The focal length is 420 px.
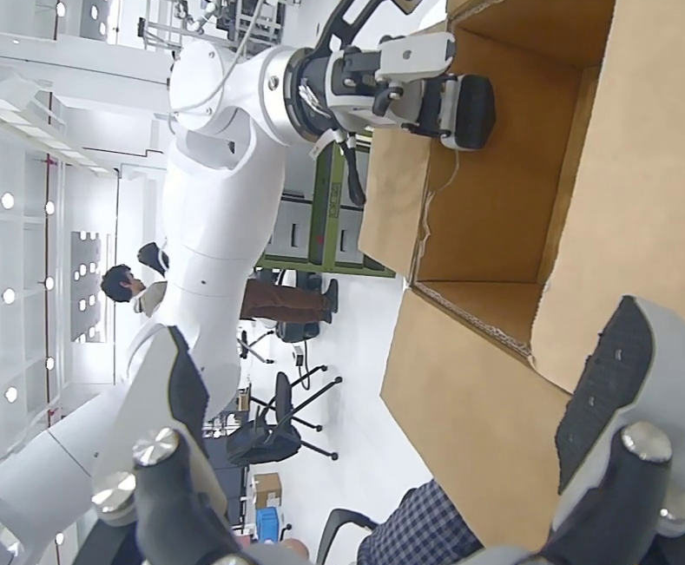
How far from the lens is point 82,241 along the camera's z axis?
627.7 centimetres

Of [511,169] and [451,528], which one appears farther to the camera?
[451,528]

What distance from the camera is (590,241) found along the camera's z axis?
0.629ft

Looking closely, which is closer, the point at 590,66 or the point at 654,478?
the point at 654,478

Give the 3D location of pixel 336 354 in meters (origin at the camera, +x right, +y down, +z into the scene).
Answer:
(-0.070, 0.564, 3.198)

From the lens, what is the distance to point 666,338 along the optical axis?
7.3cm

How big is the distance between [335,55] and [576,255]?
225 millimetres

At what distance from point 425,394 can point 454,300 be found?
3.30 inches

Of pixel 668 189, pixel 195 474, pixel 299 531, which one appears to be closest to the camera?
pixel 195 474

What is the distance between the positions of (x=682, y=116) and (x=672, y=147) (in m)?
0.012

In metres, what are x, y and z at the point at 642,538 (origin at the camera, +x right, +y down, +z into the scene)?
(0.047, 0.041, 0.055)

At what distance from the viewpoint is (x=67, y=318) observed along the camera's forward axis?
6.232 meters

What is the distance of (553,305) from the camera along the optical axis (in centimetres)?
21.3

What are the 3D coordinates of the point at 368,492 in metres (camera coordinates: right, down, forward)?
(0.129, 1.232, 2.343)

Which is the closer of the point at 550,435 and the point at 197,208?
the point at 550,435

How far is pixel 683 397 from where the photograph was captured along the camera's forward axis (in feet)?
0.219

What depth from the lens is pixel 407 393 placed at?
1.230ft

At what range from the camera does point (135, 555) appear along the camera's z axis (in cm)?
7.7

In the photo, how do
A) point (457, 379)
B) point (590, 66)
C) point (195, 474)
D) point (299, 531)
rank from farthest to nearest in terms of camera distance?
point (299, 531) > point (590, 66) > point (457, 379) > point (195, 474)

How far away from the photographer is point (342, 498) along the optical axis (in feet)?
8.944

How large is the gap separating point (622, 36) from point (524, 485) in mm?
243

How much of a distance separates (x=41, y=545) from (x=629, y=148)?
0.577 meters

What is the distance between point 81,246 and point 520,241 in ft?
23.032
